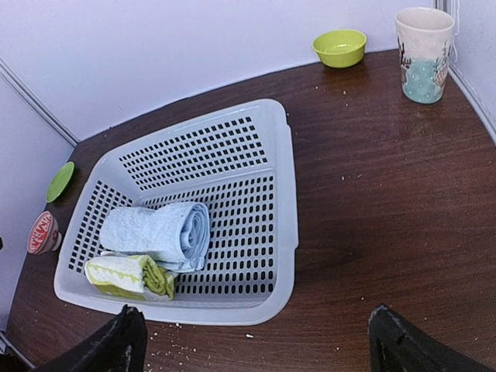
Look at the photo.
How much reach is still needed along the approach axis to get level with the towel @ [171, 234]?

201 millimeters

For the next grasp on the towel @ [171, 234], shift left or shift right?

left

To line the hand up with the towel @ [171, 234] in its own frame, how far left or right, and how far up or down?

103 millimeters to the left and 97 millimeters down

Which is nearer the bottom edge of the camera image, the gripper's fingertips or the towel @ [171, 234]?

the gripper's fingertips

